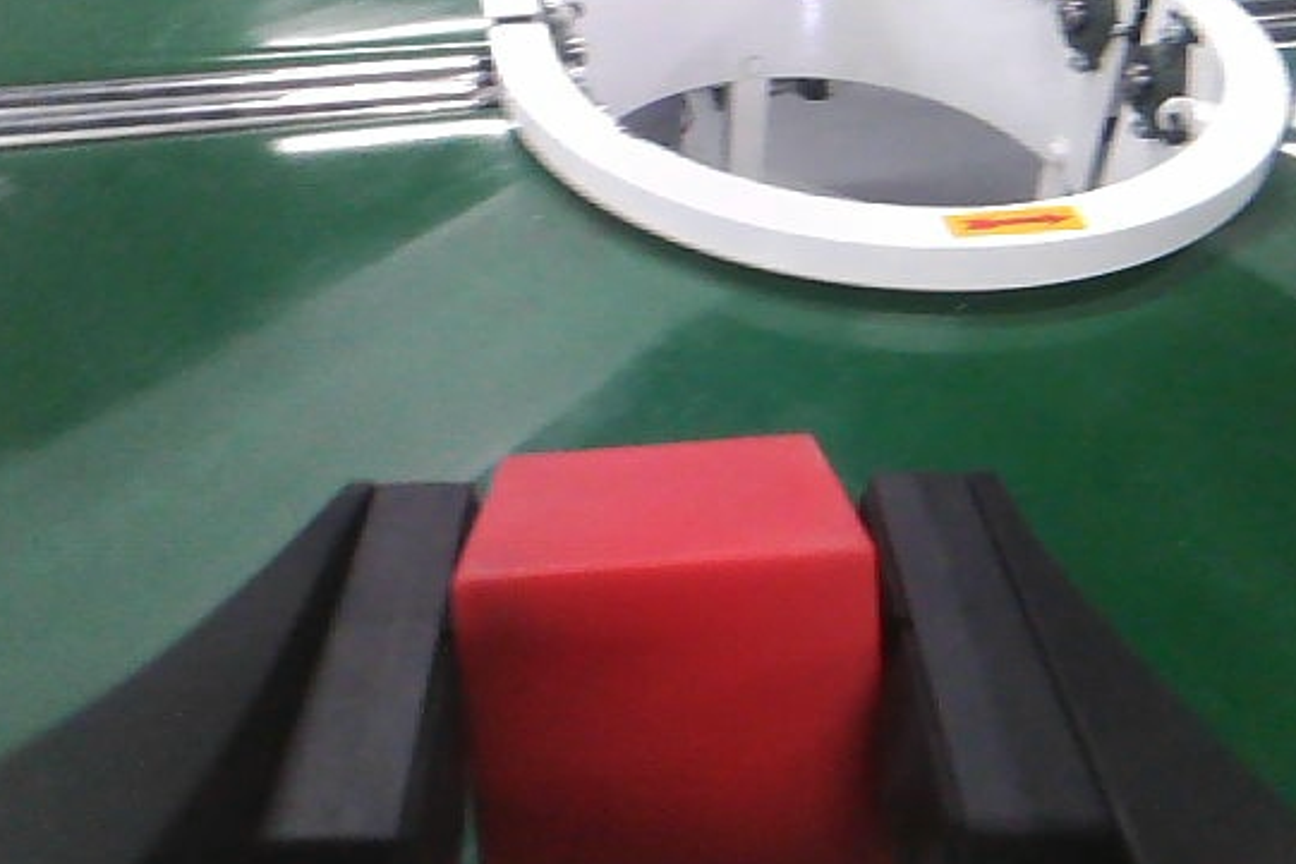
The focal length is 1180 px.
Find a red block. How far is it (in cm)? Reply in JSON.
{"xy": [664, 697], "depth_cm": 10.3}
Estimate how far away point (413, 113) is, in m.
0.85
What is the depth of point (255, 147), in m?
0.81
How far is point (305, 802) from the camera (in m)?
0.08
